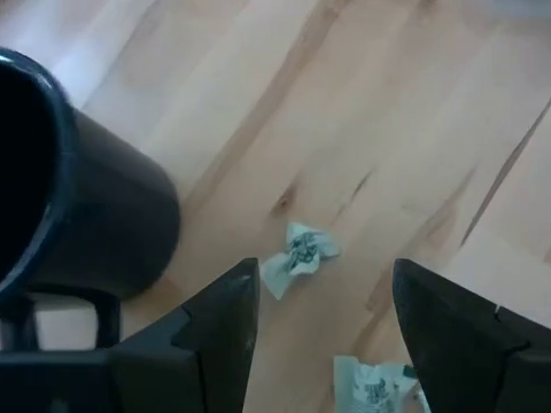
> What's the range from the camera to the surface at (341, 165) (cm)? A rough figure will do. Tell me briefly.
Estimated at 21 centimetres.
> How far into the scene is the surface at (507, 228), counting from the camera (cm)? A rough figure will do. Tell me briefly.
About 19 centimetres.
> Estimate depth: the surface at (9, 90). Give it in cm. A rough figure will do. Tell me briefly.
It's 16 centimetres away.
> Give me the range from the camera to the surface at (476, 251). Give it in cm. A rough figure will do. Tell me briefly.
It's about 19 centimetres away.
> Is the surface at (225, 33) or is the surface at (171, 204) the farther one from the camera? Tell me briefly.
The surface at (225, 33) is deeper.
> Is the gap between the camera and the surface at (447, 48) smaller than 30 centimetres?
yes
